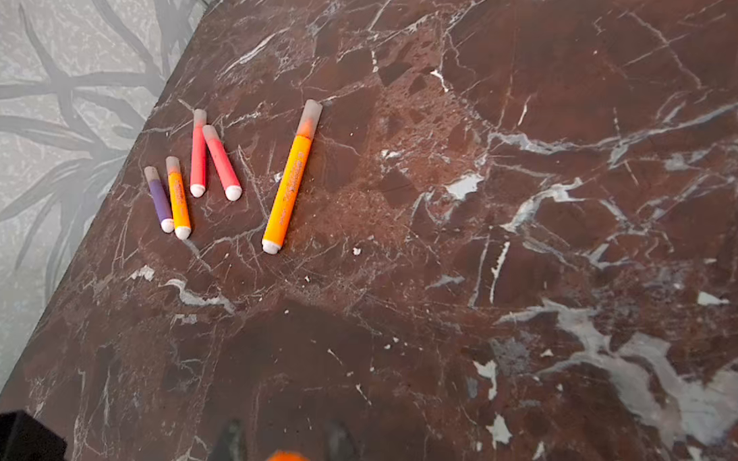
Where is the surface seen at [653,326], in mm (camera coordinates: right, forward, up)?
(110, 214, -34)

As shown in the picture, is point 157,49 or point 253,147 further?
point 157,49

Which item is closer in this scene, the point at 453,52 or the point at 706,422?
the point at 706,422

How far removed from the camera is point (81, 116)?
2.041ft

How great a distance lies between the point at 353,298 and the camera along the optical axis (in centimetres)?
29.6

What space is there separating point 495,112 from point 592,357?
143 mm

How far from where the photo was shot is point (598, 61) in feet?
0.909

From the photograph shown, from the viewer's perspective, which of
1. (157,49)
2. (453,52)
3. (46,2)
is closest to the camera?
(453,52)

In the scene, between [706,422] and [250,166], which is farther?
[250,166]

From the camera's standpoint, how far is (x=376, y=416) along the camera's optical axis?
0.257m

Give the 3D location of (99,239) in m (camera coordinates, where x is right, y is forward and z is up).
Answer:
(-0.359, 0.553, -0.013)

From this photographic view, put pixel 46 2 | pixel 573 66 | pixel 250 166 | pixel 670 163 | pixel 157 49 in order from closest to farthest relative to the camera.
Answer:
1. pixel 670 163
2. pixel 573 66
3. pixel 250 166
4. pixel 46 2
5. pixel 157 49

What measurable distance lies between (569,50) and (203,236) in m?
0.323

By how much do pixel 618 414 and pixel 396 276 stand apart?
0.119m

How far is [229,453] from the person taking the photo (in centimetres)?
8.2

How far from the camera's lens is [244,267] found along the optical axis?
0.366m

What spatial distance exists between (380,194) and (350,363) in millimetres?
107

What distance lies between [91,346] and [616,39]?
509mm

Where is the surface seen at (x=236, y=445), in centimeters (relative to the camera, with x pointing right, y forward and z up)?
(-2.5, 8.4, -3.6)

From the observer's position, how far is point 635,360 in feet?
0.696

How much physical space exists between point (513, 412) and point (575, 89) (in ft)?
0.544

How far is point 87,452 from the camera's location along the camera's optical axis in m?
0.375

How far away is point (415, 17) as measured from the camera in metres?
0.384
